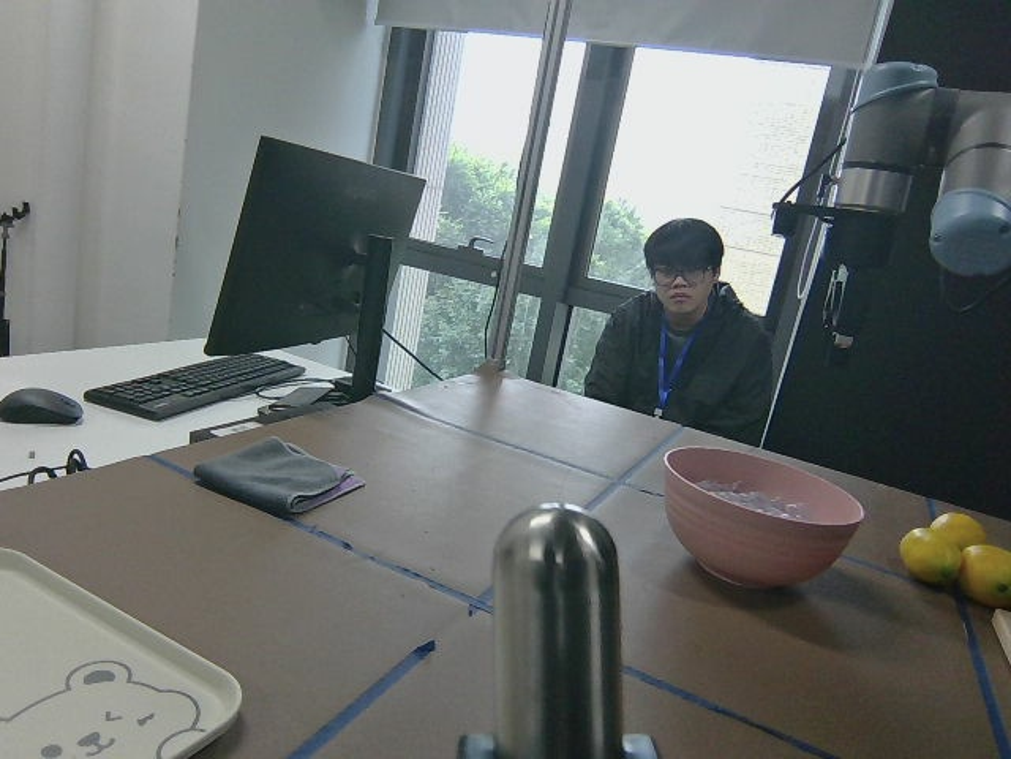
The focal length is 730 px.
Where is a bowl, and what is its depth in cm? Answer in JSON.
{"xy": [763, 522], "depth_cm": 66.3}
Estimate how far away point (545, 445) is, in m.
1.056
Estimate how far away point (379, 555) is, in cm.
65.4
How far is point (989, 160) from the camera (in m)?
0.720
